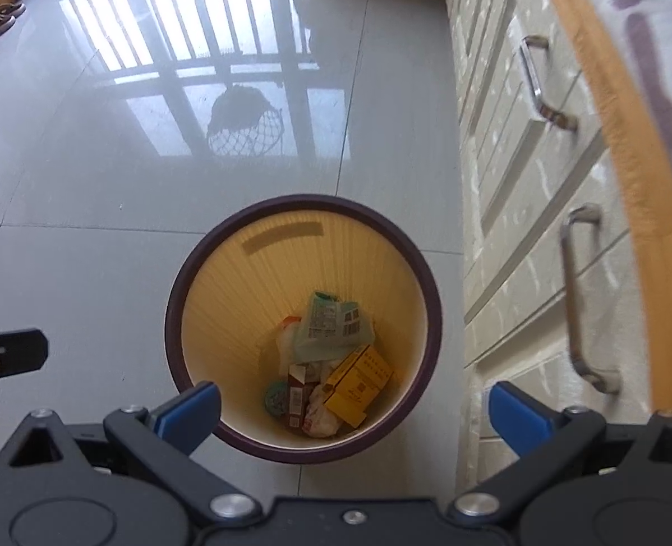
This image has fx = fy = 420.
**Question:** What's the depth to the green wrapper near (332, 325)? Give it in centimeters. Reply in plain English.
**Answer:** Its depth is about 55.0 cm.

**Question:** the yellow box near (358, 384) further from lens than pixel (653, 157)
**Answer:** yes

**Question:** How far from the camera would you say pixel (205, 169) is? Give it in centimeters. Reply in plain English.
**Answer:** Pixel (205, 169) sits about 76.4 cm away.

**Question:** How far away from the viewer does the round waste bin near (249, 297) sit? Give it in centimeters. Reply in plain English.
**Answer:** 48.4 cm, roughly.

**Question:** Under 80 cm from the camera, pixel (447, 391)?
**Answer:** yes

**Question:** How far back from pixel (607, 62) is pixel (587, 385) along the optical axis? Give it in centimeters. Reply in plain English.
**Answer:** 6.3 cm behind.

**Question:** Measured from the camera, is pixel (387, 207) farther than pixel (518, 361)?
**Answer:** yes

